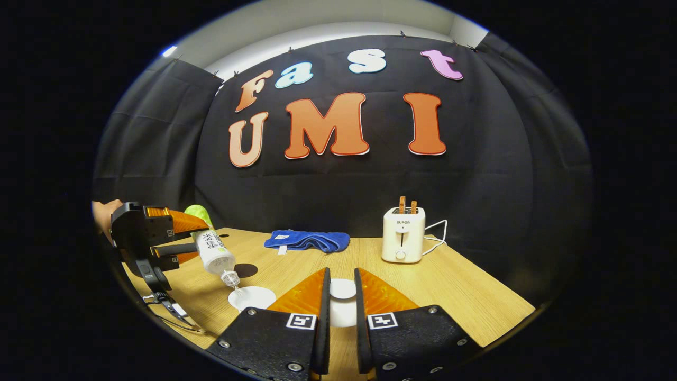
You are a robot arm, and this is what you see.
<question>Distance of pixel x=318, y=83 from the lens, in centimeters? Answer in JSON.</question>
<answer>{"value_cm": 63.8}</answer>
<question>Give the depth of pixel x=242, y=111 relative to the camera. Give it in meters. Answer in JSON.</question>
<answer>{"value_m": 0.762}</answer>
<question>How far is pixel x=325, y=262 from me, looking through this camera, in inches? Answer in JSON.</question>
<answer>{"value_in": 18.9}</answer>
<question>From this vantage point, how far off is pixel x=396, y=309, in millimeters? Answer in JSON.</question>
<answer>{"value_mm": 77}</answer>
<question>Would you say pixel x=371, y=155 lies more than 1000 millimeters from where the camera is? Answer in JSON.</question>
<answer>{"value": false}</answer>
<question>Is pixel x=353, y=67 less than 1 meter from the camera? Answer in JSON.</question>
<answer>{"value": true}</answer>
